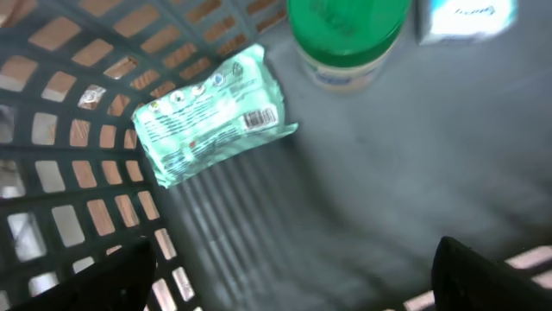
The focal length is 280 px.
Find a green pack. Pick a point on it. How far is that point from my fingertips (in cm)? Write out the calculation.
Where the fingertips would meet: at (274, 255), depth ≈ 9.5 cm
Green pack: at (211, 117), depth ≈ 22.3 cm
Ahead = object depth - fingertip depth = 22.3 - 9.5 = 12.8 cm
Right of the fingertips ≈ -5.1 cm
Down from the fingertips ≈ -6.5 cm
Distance = sqrt(ahead^2 + right^2 + down^2) = sqrt(12.8^2 + (-5.1)^2 + (-6.5)^2) = 15.2 cm
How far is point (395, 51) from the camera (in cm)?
22.1
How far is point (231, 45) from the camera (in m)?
0.219
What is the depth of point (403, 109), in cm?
21.9
